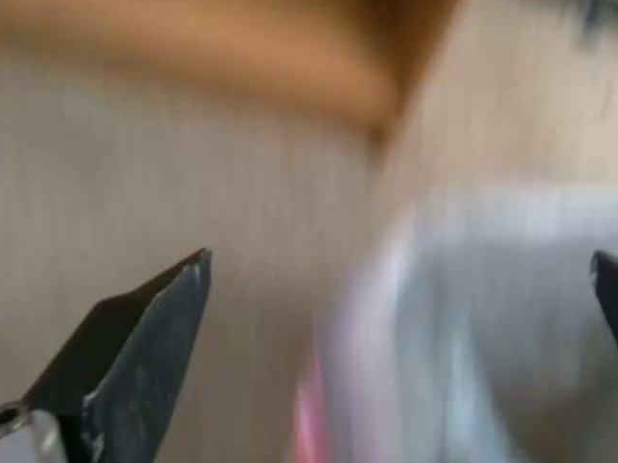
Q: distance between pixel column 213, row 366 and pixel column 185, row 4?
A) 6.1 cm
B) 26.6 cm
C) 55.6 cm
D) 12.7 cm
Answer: B)
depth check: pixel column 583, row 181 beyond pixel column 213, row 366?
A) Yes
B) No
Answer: A)
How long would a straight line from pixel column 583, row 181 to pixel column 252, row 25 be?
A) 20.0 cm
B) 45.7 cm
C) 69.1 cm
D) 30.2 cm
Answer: B)
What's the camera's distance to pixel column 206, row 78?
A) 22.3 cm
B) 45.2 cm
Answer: B)
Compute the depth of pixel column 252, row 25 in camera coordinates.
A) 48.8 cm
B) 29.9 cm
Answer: A)
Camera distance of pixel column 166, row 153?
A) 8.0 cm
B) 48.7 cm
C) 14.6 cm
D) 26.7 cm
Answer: B)
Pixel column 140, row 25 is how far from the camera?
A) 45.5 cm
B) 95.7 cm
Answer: A)
